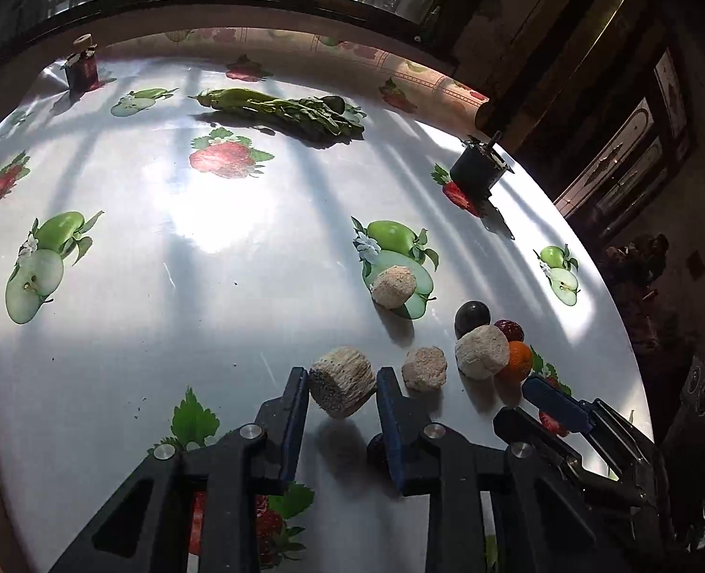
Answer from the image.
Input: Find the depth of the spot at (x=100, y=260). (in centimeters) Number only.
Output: 13.0
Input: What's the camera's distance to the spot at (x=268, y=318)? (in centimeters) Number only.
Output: 15.6
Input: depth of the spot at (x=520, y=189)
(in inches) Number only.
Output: 15.7
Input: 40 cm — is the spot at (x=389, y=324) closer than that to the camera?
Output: yes
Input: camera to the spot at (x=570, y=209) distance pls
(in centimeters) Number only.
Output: 219.8
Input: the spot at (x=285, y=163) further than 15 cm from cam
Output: yes
